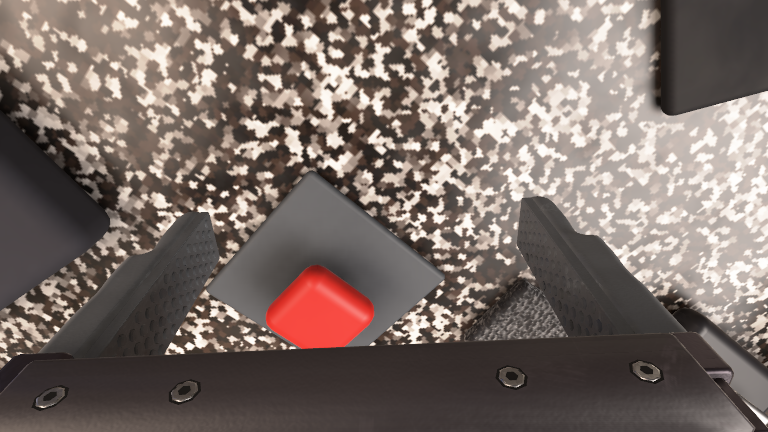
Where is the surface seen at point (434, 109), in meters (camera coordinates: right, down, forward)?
(0.025, -0.052, 0.219)

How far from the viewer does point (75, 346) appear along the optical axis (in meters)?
0.10

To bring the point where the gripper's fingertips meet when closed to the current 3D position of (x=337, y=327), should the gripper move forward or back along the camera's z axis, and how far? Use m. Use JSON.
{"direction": "forward", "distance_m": 0.064}

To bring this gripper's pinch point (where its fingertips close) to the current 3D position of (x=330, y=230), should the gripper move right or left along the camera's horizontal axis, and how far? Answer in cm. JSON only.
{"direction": "left", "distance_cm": 2.3}

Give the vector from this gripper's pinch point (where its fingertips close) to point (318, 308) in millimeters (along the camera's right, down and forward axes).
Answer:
(-26, 41, 58)

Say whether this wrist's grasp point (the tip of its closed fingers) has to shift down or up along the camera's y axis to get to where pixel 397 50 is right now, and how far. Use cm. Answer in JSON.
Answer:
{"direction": "up", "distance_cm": 8.1}

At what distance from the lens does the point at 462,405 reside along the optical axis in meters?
0.06

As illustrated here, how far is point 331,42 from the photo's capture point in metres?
0.20

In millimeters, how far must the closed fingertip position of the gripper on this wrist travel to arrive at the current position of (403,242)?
87

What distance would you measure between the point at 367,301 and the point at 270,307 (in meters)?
0.05

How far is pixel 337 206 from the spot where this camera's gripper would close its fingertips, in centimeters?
7.4

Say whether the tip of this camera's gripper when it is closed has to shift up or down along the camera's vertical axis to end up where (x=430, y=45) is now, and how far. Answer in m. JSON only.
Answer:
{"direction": "up", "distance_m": 0.083}

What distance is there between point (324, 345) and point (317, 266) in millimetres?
43

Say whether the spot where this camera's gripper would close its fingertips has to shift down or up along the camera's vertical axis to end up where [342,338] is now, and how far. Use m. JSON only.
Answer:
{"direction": "down", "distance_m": 0.059}

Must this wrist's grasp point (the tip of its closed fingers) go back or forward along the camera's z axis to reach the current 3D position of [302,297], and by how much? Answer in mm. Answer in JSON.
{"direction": "forward", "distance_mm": 56}

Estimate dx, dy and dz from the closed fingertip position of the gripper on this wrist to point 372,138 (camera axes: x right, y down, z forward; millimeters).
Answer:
(1, -44, 61)

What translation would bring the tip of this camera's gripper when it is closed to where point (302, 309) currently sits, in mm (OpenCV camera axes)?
(-34, 42, 58)

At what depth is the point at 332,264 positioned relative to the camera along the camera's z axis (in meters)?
0.25

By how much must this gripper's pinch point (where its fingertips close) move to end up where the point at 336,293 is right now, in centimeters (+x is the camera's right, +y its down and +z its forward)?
(-1.7, 3.4, 5.7)

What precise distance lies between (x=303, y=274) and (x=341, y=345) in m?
0.04
